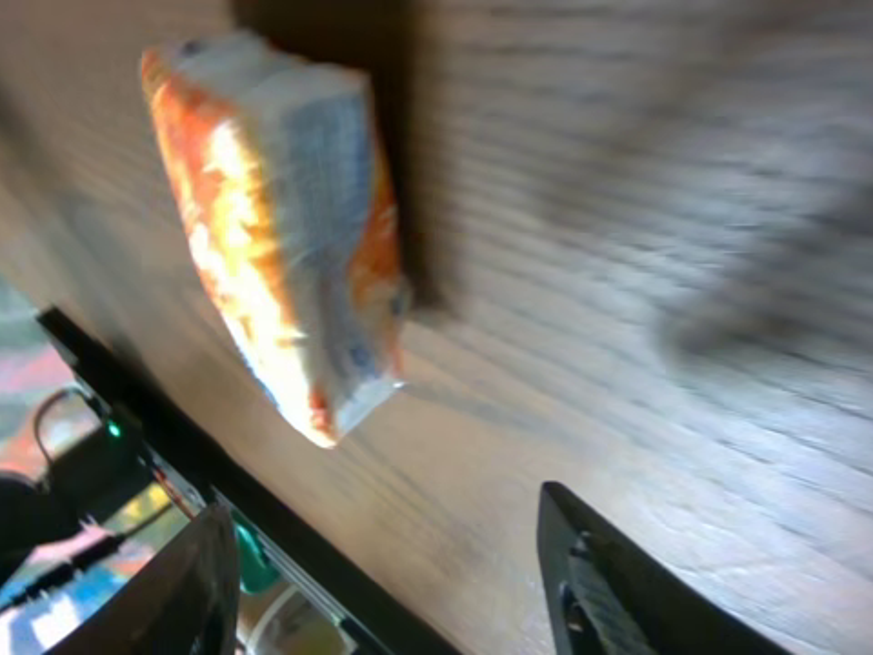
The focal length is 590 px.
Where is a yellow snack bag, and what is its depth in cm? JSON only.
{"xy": [271, 151], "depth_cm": 8.4}
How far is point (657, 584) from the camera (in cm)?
6.2
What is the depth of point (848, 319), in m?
0.07
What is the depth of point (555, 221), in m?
0.10
